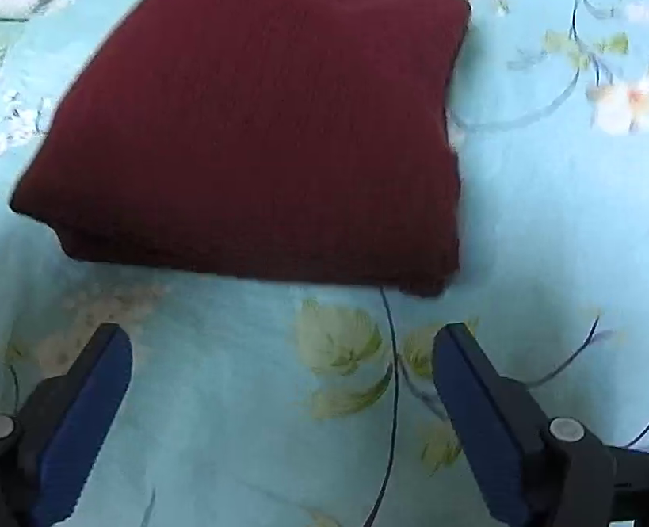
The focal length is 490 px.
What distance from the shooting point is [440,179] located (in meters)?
0.202

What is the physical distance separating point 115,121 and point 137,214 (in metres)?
0.060

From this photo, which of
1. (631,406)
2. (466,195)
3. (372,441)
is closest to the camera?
(631,406)

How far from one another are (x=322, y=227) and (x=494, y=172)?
3.97 inches

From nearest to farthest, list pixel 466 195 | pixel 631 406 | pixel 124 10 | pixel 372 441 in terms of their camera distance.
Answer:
pixel 631 406 → pixel 372 441 → pixel 466 195 → pixel 124 10

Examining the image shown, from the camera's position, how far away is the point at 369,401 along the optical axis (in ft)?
0.625

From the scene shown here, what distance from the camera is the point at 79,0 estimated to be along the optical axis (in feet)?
1.406

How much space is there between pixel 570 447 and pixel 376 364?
0.128m

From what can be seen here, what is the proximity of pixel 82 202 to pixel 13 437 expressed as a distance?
17.2 centimetres

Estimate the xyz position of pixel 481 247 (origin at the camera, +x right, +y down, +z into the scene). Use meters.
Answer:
(0.071, -0.006, 0.214)

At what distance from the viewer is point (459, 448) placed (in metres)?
0.173

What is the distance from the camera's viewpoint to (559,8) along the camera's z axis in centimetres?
29.9

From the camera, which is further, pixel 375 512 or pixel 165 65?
pixel 165 65

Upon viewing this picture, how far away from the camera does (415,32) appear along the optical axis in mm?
248

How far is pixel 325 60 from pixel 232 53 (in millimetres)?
51

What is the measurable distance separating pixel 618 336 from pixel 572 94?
153 millimetres

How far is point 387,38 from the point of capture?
24.5cm

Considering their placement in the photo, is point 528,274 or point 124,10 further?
point 124,10

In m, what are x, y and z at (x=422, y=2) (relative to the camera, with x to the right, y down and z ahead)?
(0.066, -0.162, 0.272)

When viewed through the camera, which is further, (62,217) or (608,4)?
(608,4)

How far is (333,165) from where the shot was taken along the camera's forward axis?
21.1 centimetres

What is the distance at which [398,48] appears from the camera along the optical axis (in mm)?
240

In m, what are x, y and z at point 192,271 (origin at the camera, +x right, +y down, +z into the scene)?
(-0.065, 0.005, 0.234)
